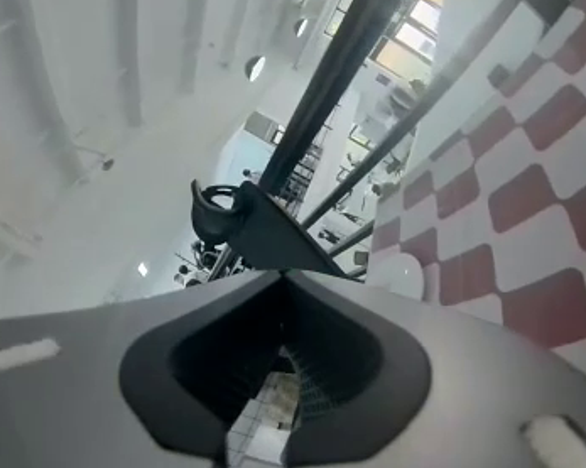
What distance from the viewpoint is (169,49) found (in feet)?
11.222

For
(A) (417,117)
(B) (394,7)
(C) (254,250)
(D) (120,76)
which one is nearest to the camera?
(B) (394,7)

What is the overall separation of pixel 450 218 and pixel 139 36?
4336mm

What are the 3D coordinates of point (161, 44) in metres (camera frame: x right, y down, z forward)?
(-2.243, -2.978, 3.154)

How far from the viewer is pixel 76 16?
162.9 cm

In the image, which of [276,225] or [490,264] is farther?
[276,225]

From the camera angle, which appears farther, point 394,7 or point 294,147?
point 294,147

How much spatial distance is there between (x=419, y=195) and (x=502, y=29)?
1.191 feet

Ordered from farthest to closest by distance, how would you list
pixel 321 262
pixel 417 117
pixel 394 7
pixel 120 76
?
pixel 120 76, pixel 321 262, pixel 417 117, pixel 394 7

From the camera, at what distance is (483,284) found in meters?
0.277

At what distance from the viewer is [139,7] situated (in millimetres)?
2226

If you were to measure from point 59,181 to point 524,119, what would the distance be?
4.794m

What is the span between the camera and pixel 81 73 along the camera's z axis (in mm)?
2272

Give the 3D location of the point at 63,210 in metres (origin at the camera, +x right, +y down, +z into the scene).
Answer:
(-3.583, -0.117, 3.281)

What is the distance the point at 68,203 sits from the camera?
3301 millimetres

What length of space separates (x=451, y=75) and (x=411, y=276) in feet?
1.319

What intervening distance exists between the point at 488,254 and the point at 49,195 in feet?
15.560

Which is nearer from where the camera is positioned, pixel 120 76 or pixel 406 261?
pixel 406 261

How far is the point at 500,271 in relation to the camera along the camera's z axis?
260 millimetres

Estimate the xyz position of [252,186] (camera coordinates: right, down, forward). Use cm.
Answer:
(-9.9, -11.2, 61.4)

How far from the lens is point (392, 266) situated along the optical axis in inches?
18.70

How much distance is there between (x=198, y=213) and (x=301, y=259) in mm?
409

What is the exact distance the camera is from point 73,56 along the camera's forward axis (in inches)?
78.01
